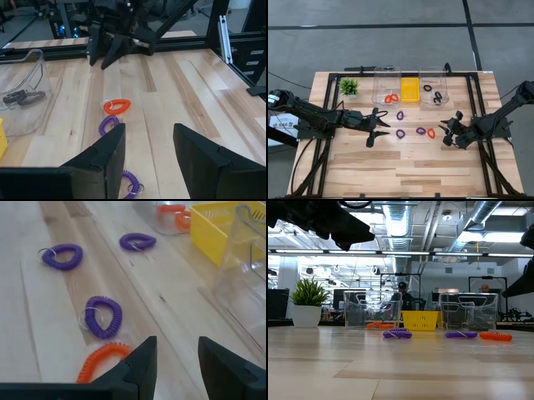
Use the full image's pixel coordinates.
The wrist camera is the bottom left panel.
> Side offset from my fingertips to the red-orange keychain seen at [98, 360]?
left 67 millimetres
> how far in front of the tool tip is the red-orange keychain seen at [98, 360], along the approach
55 millimetres
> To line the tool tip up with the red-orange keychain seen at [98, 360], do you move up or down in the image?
down
